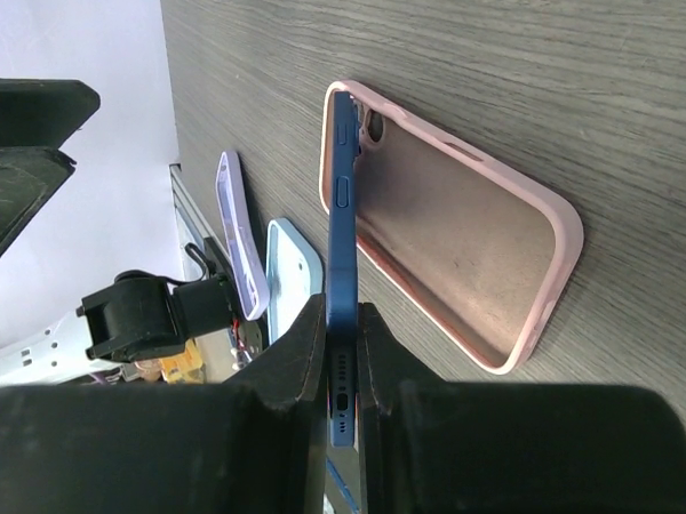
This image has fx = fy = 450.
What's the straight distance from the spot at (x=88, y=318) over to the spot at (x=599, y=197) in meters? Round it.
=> 0.46 m
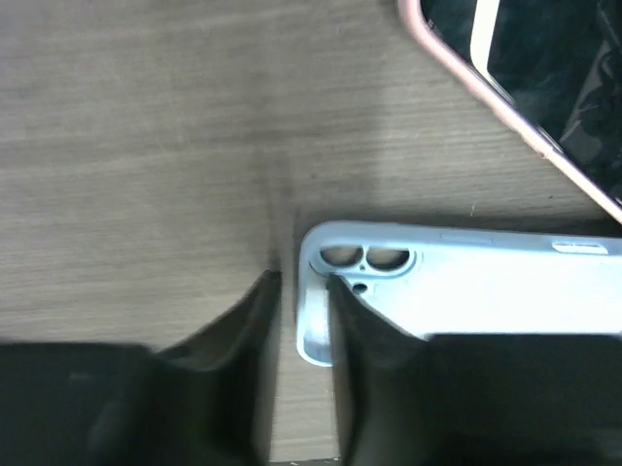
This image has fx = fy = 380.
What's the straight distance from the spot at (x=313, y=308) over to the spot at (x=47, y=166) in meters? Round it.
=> 0.11 m
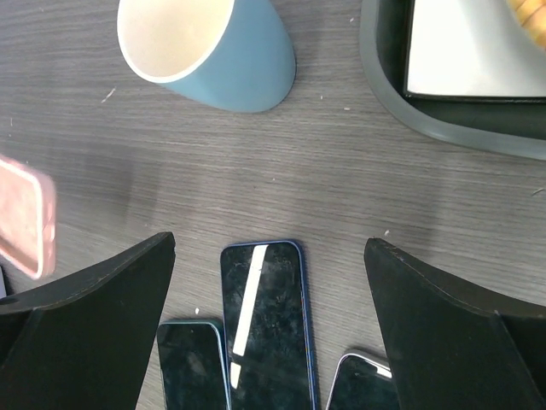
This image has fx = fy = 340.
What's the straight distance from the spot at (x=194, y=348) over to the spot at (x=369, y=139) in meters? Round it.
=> 0.22 m
